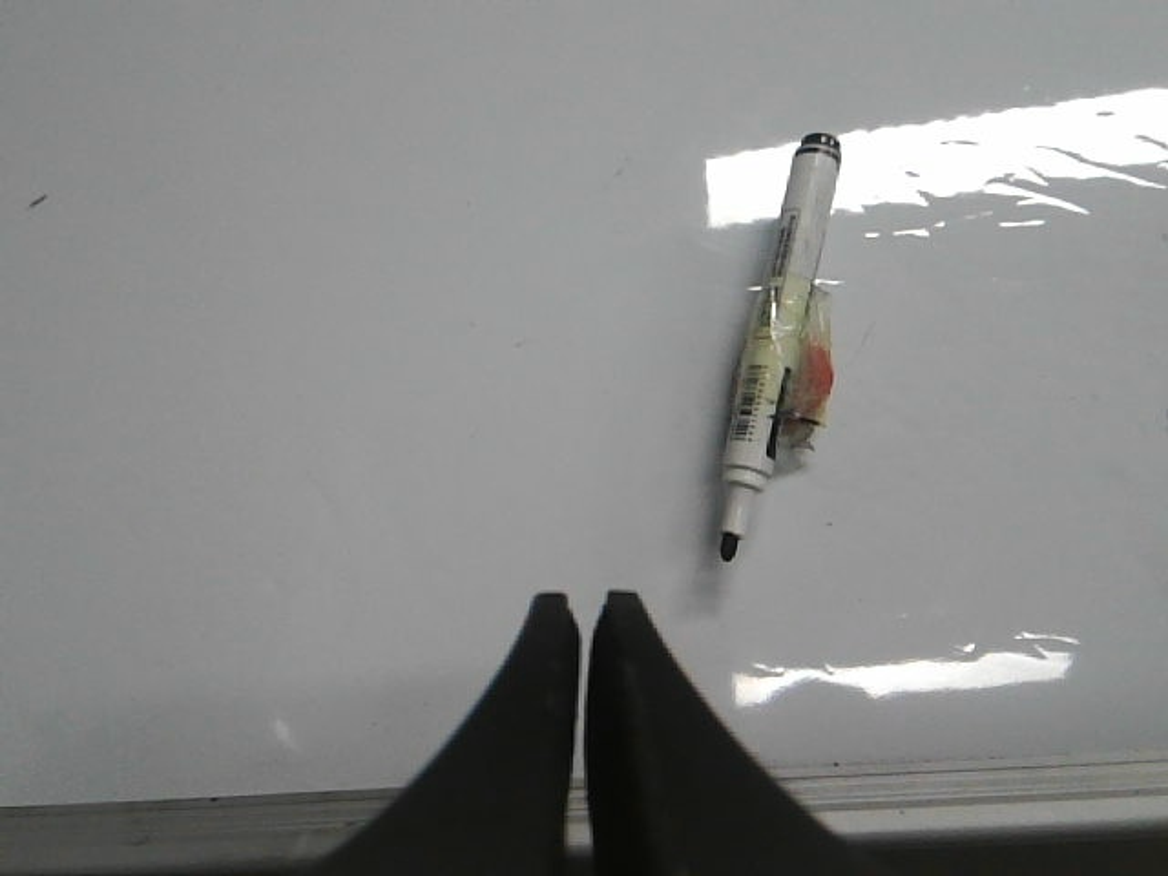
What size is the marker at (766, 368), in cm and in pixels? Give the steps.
Actual span: about 13.5 cm
Edge pixels: (723, 558), (821, 133)
Span in the image = sqrt((821 - 723)^2 + (558 - 133)^2) = 436 px
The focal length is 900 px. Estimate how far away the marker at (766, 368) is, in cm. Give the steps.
Depth = focal length * actual span / span in the image = 900 * 13.5 / 436 = 27.9 cm
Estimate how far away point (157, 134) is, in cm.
33.4
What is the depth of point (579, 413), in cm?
28.8
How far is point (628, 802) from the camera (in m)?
0.073
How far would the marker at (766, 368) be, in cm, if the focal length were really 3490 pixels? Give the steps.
Depth = focal length * actual span / span in the image = 3490 * 13.5 / 436 = 108.1 cm
